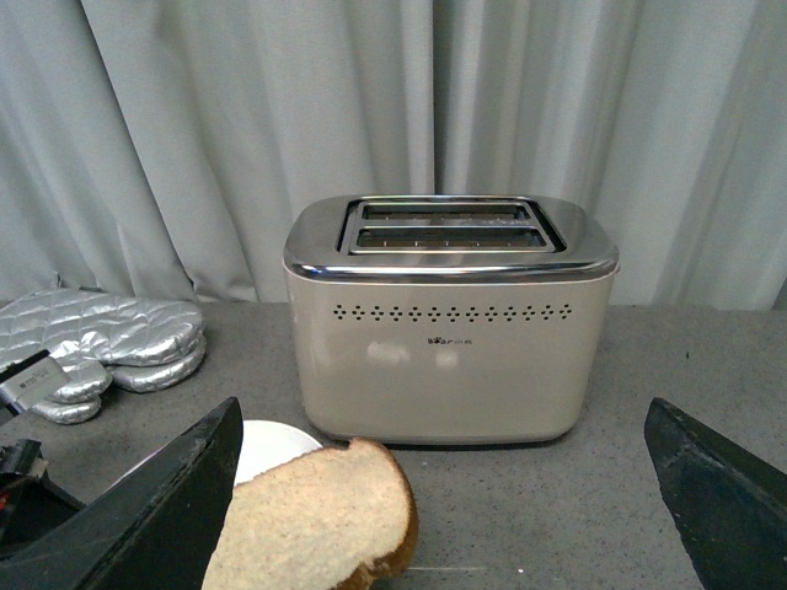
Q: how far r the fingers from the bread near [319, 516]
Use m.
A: Approx. 0.220 m.
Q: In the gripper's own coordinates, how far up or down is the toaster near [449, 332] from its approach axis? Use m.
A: 0.130 m down.
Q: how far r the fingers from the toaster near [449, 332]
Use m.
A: Approx. 0.260 m.
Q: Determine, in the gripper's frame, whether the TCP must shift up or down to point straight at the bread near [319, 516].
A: Down.
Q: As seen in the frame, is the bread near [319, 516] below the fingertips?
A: Yes.
